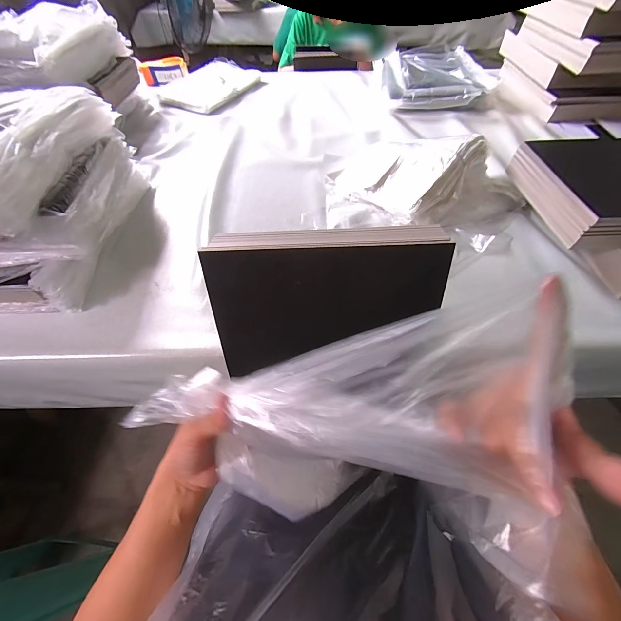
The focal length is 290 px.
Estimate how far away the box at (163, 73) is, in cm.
104.2
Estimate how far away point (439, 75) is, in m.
0.93
